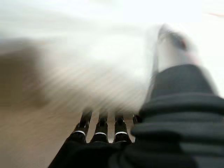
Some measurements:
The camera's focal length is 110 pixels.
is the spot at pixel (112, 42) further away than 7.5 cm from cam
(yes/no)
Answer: Yes.
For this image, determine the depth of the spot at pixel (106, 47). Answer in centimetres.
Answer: 14.8 cm.
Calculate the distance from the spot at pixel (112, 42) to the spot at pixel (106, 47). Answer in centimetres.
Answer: 1.1 cm.
